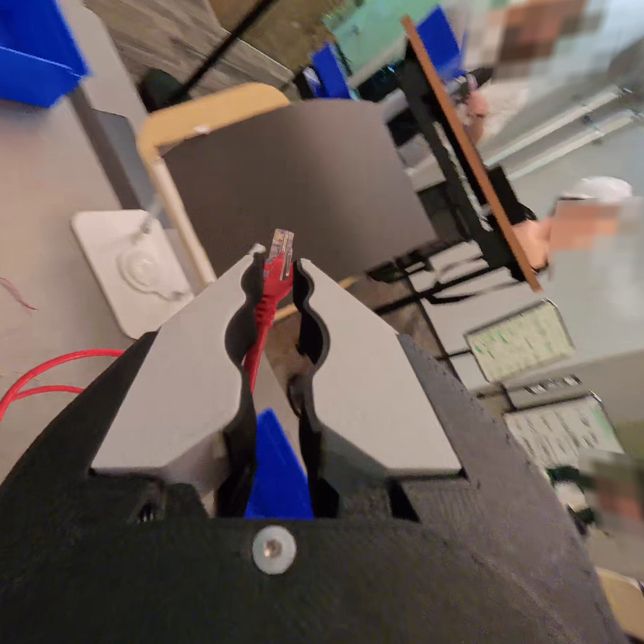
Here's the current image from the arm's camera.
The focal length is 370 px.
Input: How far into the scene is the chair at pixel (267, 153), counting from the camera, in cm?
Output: About 52.7 centimetres.
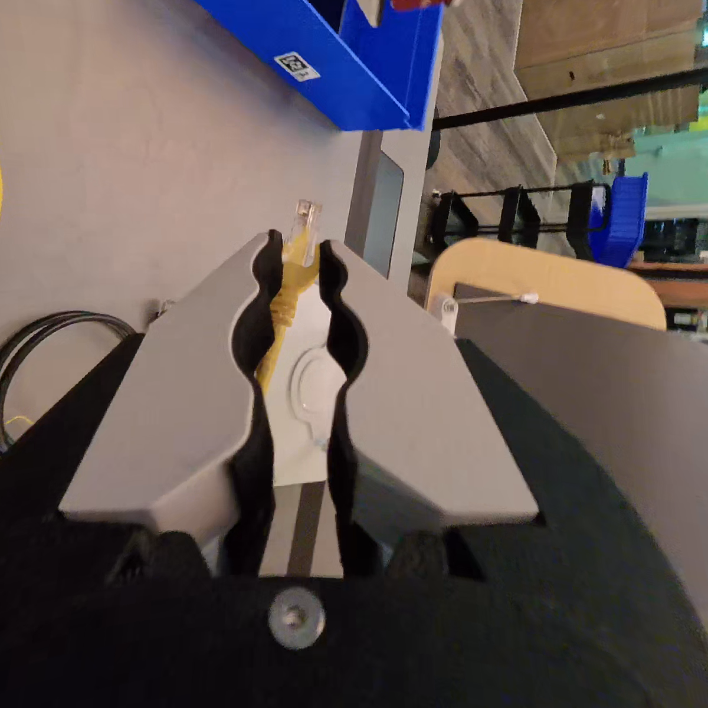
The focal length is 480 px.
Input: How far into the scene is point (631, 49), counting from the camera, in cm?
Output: About 274.4 centimetres.
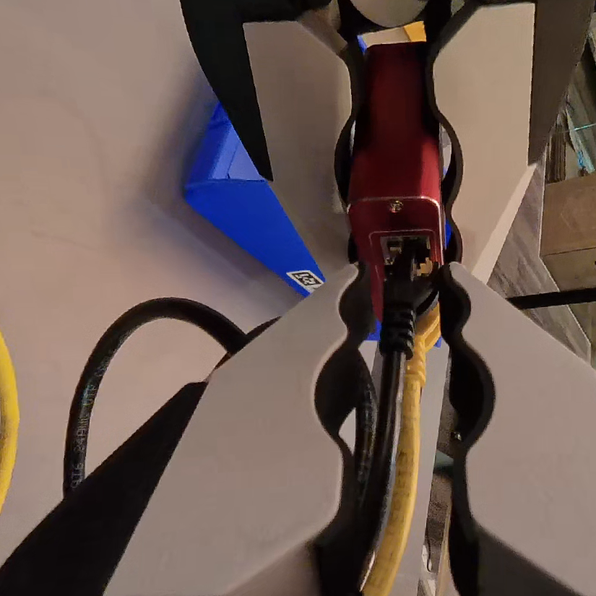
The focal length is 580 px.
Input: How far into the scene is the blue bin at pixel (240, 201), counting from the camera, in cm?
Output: About 47.1 centimetres.
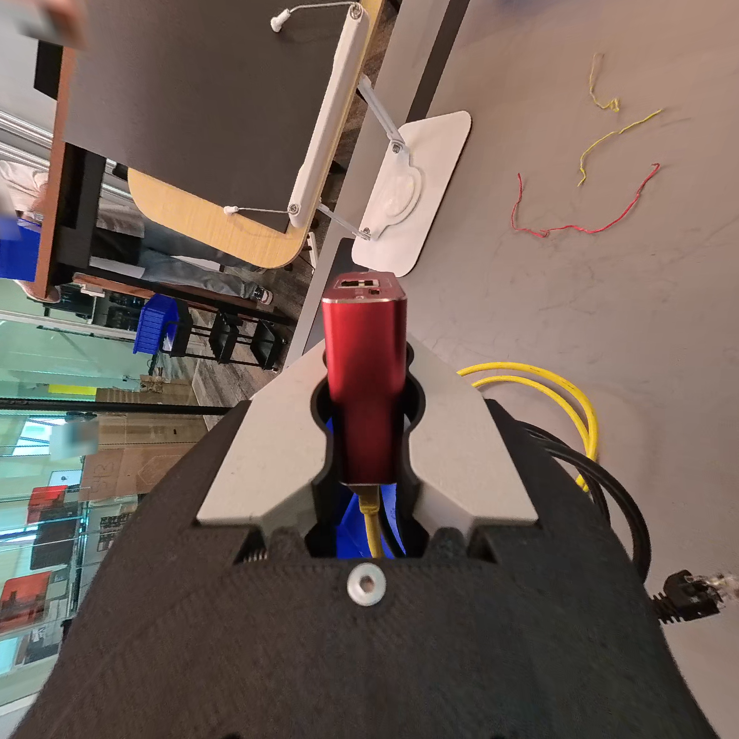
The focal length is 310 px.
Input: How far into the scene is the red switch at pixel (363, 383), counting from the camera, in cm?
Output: About 9.1 centimetres.
